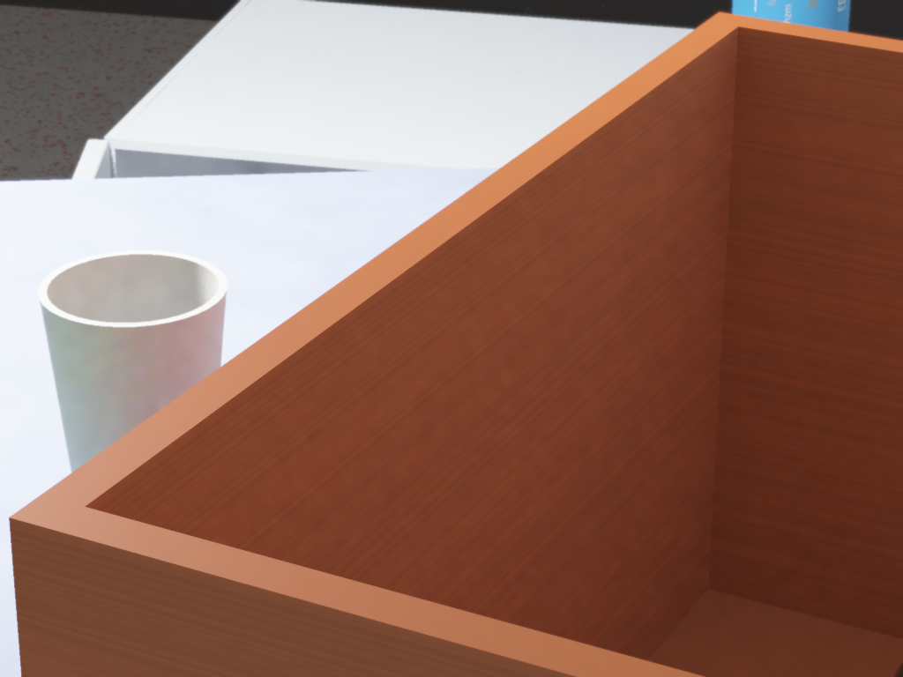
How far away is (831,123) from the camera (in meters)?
0.855

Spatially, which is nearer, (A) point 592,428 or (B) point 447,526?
(B) point 447,526

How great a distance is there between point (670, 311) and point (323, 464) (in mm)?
233

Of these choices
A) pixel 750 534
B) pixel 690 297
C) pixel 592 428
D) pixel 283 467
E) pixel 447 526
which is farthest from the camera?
pixel 750 534

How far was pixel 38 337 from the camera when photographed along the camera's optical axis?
1.153 meters

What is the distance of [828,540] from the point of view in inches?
36.08

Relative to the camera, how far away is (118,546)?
539 millimetres

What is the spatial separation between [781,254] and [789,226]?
1.1 centimetres

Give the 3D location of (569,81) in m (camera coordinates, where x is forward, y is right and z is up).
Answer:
(1.826, 0.084, 0.183)

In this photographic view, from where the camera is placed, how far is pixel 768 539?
0.928 m

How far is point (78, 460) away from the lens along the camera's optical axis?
3.148 feet

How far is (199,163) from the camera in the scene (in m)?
1.908

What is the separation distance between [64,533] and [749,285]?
0.399m

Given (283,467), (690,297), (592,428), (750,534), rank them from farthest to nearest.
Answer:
(750,534) → (690,297) → (592,428) → (283,467)

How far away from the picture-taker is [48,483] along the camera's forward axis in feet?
3.371

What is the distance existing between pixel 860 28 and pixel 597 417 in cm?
333.1

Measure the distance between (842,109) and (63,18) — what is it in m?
3.566

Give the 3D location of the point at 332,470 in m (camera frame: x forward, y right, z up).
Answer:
(0.656, -0.030, -0.034)

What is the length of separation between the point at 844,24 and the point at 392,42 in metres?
0.343

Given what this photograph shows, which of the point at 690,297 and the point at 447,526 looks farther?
the point at 690,297

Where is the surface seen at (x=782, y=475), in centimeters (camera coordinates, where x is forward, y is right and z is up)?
(91.5, 11.8, -4.9)

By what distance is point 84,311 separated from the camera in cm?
97.6
